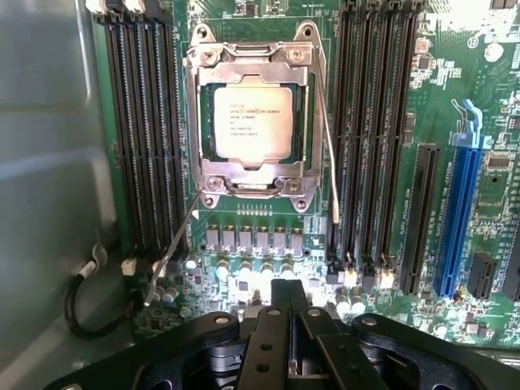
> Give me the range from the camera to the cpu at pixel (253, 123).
Approximately 0.172 meters.
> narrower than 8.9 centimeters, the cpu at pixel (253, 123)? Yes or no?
Yes
